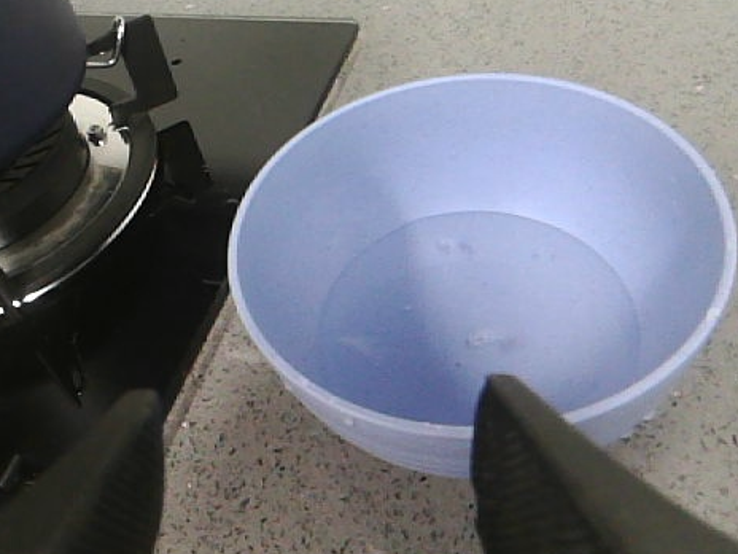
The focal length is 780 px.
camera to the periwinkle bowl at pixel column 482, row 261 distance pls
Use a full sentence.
From the viewpoint of this photo, the periwinkle bowl at pixel column 482, row 261 is 30.3 centimetres away.
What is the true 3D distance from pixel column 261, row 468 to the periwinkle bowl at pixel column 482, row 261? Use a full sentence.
From pixel column 261, row 468 to the periwinkle bowl at pixel column 482, row 261 it is 11.2 centimetres.
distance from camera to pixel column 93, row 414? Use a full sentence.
Measured from the camera, pixel column 93, row 414 is 29.4 centimetres away.
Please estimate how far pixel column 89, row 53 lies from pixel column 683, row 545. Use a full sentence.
The distance separating pixel column 89, row 53 and pixel column 683, row 545 is roughly 34.9 centimetres.
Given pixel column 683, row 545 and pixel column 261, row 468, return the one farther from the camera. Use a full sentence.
Between pixel column 261, row 468 and pixel column 683, row 545, the one that lies farther from the camera is pixel column 261, row 468.
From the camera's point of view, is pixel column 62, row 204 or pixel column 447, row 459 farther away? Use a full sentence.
Between pixel column 447, row 459 and pixel column 62, row 204, the greater distance from the camera belongs to pixel column 62, row 204.
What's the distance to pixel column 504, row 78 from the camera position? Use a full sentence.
The range from the camera to pixel column 504, row 78 is 27.8 centimetres.
